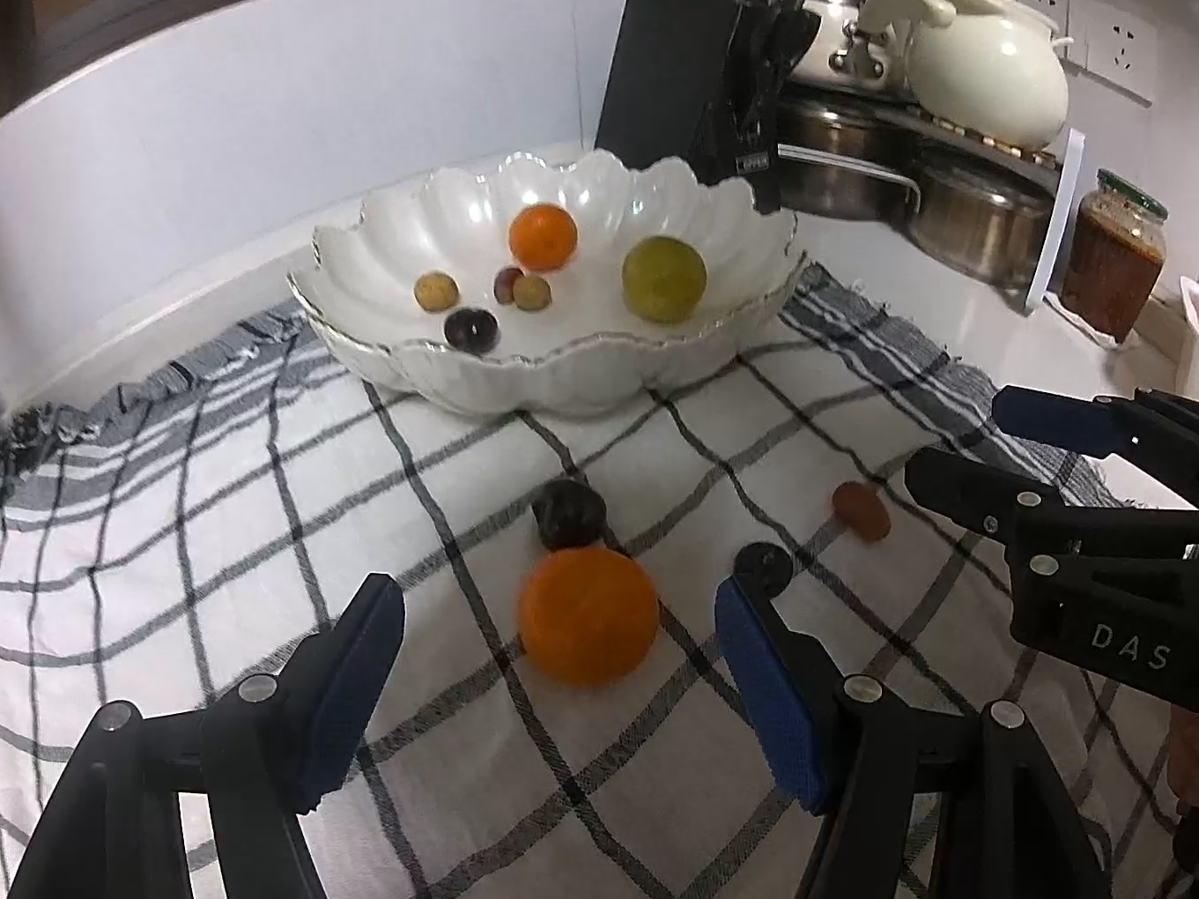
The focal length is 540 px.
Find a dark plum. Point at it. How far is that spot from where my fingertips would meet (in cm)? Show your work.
Where the fingertips would meet: pixel (557, 581), depth ≈ 13.1 cm
Dark plum: pixel (567, 516), depth ≈ 19.7 cm
Ahead = object depth − fingertip depth = 19.7 − 13.1 = 6.6 cm
Right of the fingertips ≈ 0.4 cm
Down from the fingertips ≈ -0.7 cm
Total distance = √(ahead² + right² + down²) = √(6.6² + 0.4² + (-0.7)²) = 6.6 cm
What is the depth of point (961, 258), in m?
0.37
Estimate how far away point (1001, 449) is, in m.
0.22
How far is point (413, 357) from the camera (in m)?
0.19
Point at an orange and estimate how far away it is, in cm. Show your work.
Location: (588, 615)
Edge pixels: (518, 616), (659, 616)
Apparent size = 659 − 518 = 141 px
Real size ≈ 4.3 cm
Depth = focal length × real size ÷ apparent size = 540 × 4.3 ÷ 141 = 16.5 cm
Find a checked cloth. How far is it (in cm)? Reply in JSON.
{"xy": [213, 547], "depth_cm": 21.6}
